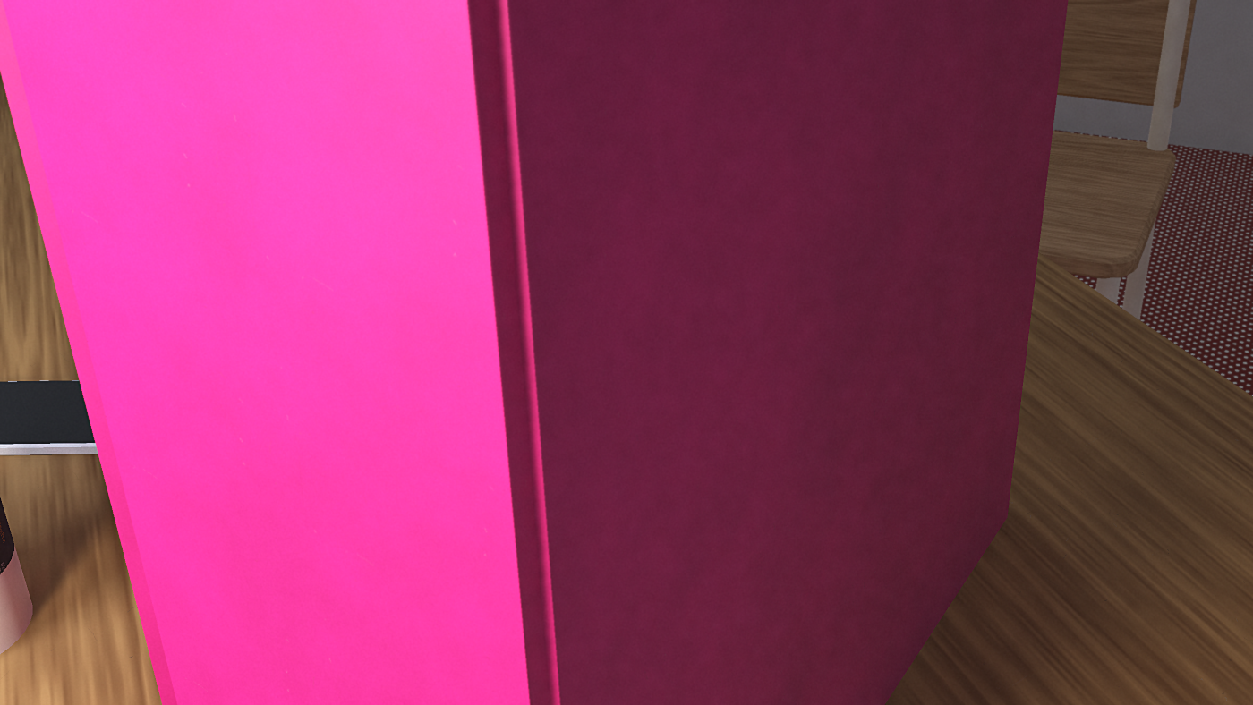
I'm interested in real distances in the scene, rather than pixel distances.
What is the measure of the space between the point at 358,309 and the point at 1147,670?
0.482 meters

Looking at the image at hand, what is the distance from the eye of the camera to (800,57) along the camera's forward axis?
0.428 metres

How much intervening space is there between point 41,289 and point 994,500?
70.3 cm

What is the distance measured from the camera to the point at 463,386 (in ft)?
1.139

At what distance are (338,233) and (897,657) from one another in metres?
0.414

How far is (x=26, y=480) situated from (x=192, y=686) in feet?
1.406

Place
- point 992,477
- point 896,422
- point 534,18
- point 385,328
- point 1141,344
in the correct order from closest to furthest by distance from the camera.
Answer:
point 534,18, point 385,328, point 896,422, point 992,477, point 1141,344

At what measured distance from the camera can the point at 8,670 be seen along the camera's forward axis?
28.16 inches

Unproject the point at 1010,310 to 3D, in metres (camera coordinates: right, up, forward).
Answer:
(0.182, 0.020, 0.698)

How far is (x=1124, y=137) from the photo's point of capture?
3382 millimetres

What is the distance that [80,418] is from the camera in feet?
2.954

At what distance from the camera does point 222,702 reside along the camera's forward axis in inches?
18.83

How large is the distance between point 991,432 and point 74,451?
1.744ft

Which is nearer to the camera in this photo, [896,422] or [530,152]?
[530,152]

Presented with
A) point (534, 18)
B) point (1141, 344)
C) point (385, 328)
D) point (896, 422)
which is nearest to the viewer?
point (534, 18)

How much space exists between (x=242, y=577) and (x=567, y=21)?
20.8cm

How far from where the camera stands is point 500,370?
0.338 meters

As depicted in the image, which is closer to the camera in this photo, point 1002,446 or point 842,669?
point 842,669

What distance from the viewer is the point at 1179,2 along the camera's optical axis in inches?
79.90

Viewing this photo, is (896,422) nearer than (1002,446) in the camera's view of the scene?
Yes

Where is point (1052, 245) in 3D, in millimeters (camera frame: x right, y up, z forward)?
(544, 137, 1881)

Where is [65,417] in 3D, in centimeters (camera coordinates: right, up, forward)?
(-34.4, -4.0, 90.2)

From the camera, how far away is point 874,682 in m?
0.652
